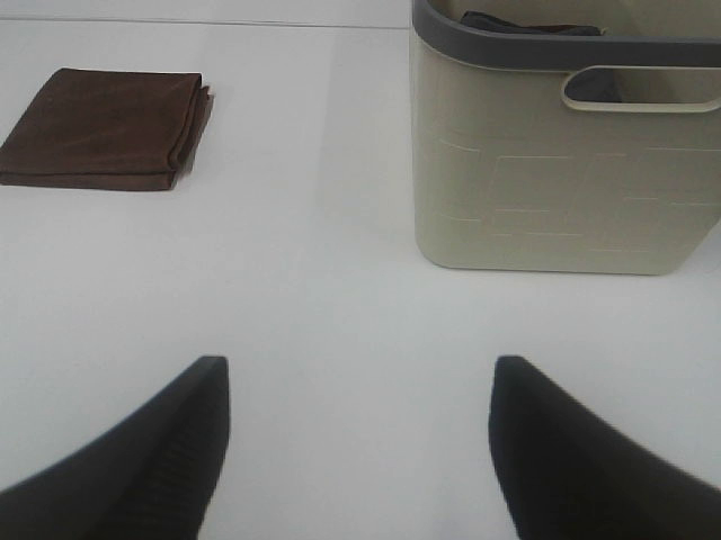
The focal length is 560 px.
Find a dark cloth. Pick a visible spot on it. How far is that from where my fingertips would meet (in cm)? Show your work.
Where the fingertips would meet: at (361, 396), depth ≈ 12.0 cm
Dark cloth: at (101, 129), depth ≈ 52.6 cm
Forward = object depth − fingertip depth = 52.6 − 12.0 = 40.6 cm
Right of the fingertips ≈ -24.0 cm
Down from the fingertips ≈ -14.3 cm
Distance = √(forward² + right² + down²) = √(40.6² + (-24.0)² + (-14.3)²) = 49.3 cm
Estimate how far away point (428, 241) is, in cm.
43.2
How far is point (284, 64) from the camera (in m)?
0.627
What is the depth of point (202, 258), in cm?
45.8
